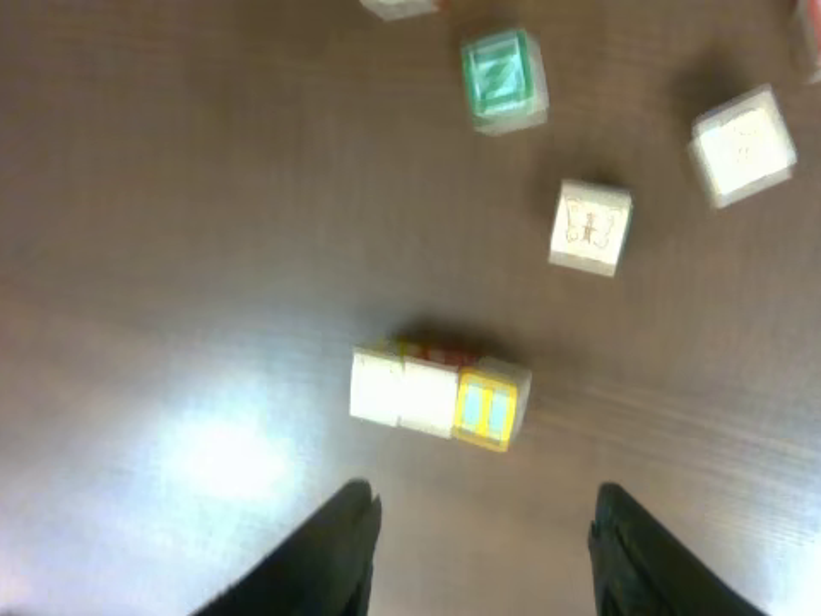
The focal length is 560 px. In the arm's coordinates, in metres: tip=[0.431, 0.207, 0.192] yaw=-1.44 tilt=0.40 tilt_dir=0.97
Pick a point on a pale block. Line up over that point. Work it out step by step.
Pale block: pixel (594, 206)
Going straight down, the gripper lands at: (600, 312)
Error right in the picture ≈ -0.002 m
Error up in the picture ≈ 0.054 m
Picture right, in the arm's axes = (cos(yaw), sin(yaw)) = (cos(-1.44), sin(-1.44)) = (0.130, -0.991)
Picture up, in the arm's axes = (-sin(yaw), cos(yaw)) = (0.991, 0.130)
Move = error right × picture right + error up × picture up = -0.002 × (0.130, -0.991) + 0.054 × (0.991, 0.130) = (0.053, 0.009) m
Target = tip + move = (0.431, 0.207) + (0.053, 0.009) = (0.484, 0.216) m
Length of the move = √(0.053² + 0.009²) = 0.054 m
Lined up before moving (within 0.02 m)? 0.054 ≥ 0.02, so no
